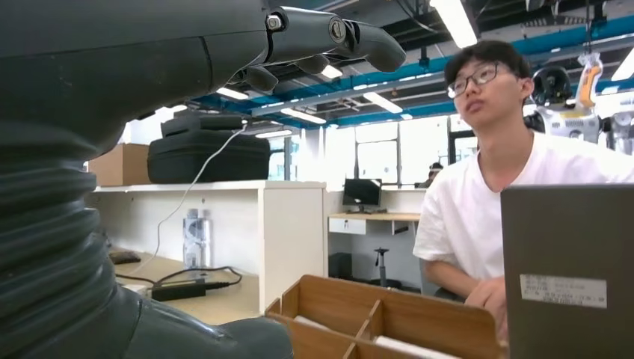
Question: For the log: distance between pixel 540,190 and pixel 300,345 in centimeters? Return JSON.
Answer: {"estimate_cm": 26.1}

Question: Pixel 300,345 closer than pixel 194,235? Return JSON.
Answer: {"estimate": true}

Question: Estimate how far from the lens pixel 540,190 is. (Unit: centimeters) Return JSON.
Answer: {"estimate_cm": 30.1}

